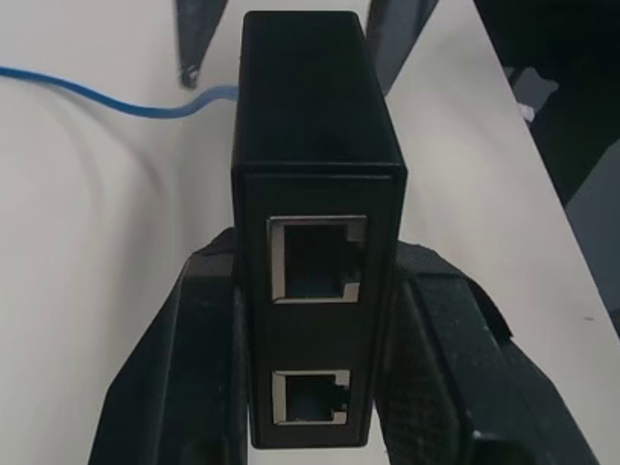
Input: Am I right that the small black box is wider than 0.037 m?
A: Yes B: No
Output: B: No
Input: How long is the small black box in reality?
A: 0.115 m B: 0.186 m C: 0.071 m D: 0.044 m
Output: C: 0.071 m
